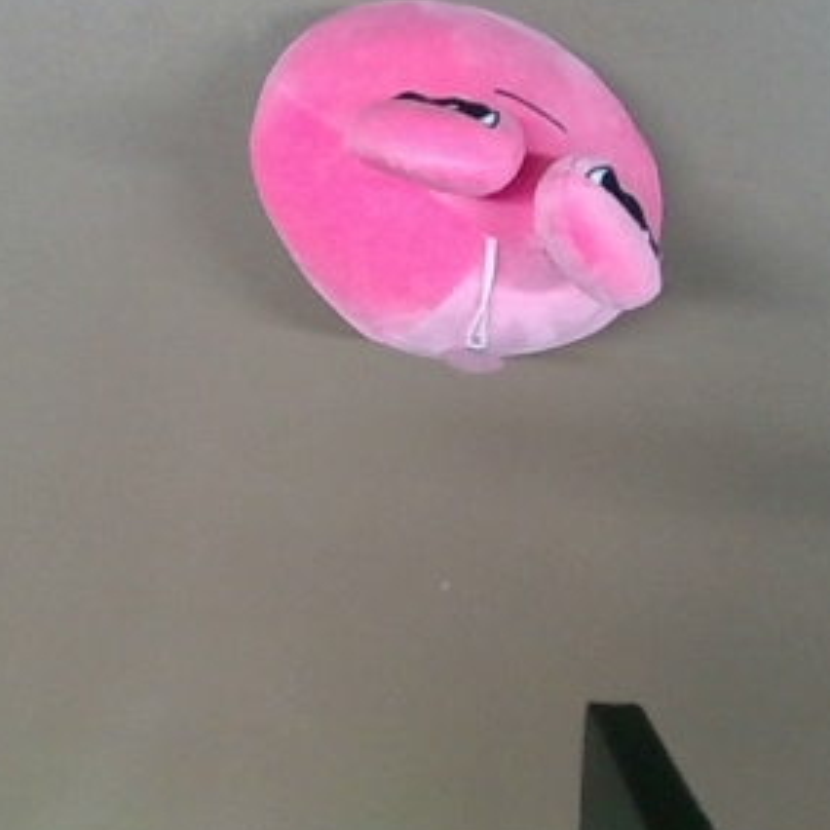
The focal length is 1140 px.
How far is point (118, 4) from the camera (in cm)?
55.6
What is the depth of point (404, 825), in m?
0.655
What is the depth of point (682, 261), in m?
0.570
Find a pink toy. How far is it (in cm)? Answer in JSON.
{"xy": [460, 185], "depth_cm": 38.6}
